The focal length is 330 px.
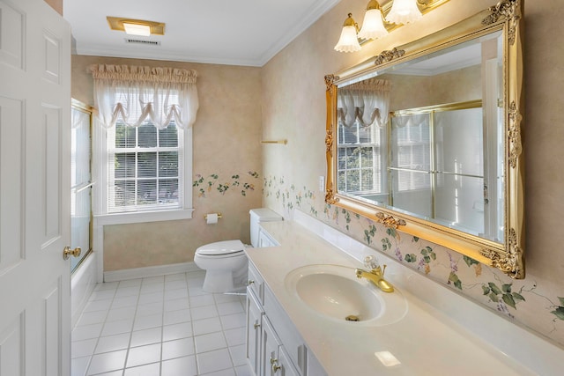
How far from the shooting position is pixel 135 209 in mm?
3535

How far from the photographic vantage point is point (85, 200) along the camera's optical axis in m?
3.14

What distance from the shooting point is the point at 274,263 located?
1.74 meters

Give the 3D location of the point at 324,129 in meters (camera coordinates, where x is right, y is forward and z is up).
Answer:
(0.30, 2.27, 0.41)

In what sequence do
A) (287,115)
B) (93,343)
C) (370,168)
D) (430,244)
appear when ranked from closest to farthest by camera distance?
(430,244), (370,168), (93,343), (287,115)

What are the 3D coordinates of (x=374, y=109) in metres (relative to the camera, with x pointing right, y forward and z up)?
(0.49, 1.73, 0.42)

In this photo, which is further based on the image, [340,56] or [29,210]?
[340,56]

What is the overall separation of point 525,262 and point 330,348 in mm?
645

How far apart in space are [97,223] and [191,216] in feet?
3.09

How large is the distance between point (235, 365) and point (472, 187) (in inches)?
71.3

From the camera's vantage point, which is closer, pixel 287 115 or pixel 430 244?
pixel 430 244

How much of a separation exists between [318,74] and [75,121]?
2.09 metres

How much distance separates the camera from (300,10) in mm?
2334

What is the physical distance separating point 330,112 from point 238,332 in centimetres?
178

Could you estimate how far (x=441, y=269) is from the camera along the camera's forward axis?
1.29 metres

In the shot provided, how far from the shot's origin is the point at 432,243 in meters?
1.35

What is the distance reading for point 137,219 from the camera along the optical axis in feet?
11.5

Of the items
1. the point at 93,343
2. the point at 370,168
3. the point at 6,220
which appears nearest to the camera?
the point at 6,220

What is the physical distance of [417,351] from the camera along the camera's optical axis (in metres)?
1.02

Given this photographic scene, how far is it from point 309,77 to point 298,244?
4.13 feet

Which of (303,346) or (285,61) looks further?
(285,61)

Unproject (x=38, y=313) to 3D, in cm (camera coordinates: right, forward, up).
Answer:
(-97, 130, -50)

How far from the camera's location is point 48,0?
153cm
